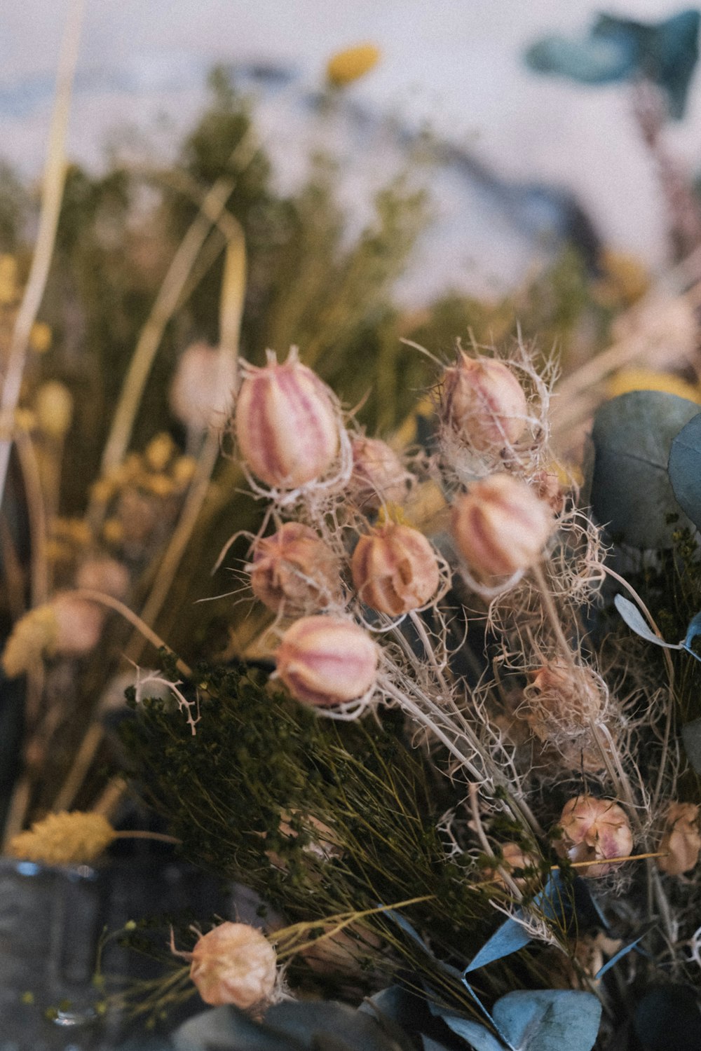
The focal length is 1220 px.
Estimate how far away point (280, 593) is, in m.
0.220
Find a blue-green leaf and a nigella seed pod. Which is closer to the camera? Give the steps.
Blue-green leaf: pixel (640, 623), depth ≈ 23.2 cm
Nigella seed pod: pixel (286, 424), depth ≈ 20.1 cm
Compare the depths: 20.1 < 23.2
Closer to the camera: nigella seed pod
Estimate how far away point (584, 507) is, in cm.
25.3
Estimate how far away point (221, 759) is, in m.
0.237
